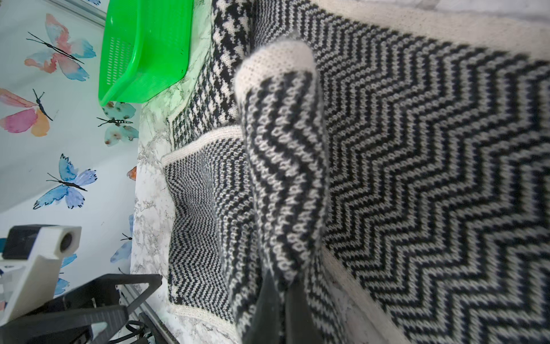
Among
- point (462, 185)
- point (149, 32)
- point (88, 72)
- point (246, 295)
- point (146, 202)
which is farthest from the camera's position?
point (88, 72)

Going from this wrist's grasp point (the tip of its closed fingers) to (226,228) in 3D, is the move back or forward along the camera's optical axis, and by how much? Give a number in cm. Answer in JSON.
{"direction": "forward", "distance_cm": 4.1}

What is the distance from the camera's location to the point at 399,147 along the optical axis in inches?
5.56

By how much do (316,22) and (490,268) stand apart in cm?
21.8

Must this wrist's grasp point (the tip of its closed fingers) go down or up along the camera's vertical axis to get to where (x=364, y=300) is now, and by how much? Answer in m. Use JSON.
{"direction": "down", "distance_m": 0.047}

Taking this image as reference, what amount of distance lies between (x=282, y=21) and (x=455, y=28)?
0.488 ft

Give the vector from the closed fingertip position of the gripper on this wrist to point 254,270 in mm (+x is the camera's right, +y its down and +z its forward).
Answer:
(-13, 2, 14)

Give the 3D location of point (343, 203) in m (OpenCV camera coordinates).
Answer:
(0.057, 0.026, 0.165)

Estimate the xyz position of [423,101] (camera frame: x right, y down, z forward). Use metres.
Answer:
(0.103, -0.045, 0.134)

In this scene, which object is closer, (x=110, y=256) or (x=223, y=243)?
(x=223, y=243)

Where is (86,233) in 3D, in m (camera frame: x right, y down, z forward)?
(-0.554, 0.170, 0.557)

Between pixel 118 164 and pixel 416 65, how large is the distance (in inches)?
30.55

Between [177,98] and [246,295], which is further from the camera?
[177,98]

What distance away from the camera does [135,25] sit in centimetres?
55.1

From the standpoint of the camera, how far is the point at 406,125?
0.139 meters

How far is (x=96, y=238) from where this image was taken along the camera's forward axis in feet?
1.881

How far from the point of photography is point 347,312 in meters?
0.166

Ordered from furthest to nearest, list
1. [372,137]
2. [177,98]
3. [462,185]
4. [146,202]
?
[146,202], [177,98], [372,137], [462,185]

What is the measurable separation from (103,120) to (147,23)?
1.408ft

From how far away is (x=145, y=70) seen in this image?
1.131 feet

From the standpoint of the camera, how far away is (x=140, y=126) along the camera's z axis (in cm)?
59.1

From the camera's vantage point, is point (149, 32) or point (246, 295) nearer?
point (246, 295)

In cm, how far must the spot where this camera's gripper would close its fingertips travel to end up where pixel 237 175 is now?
8.6

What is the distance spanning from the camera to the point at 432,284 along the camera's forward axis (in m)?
0.129

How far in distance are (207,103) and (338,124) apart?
16.8 centimetres

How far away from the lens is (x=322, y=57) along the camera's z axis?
0.582 ft

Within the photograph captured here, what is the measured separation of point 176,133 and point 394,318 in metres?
0.442
